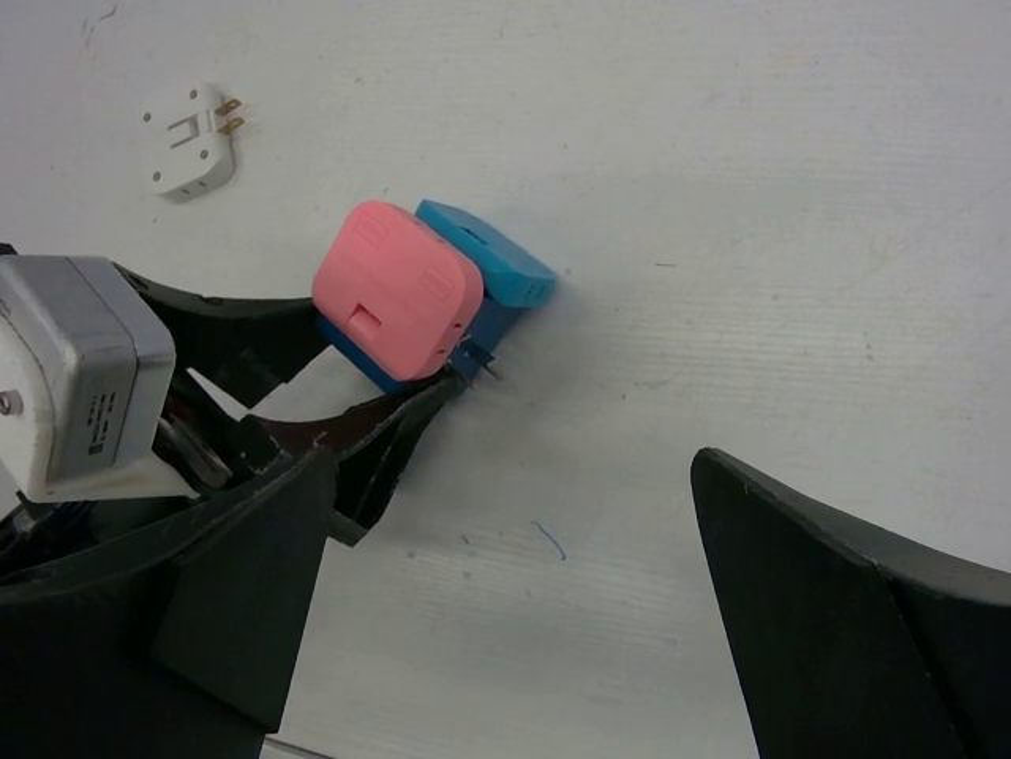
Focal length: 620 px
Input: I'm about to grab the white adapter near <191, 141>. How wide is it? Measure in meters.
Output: 0.052m.
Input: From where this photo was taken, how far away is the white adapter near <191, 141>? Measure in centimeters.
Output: 36.5cm.
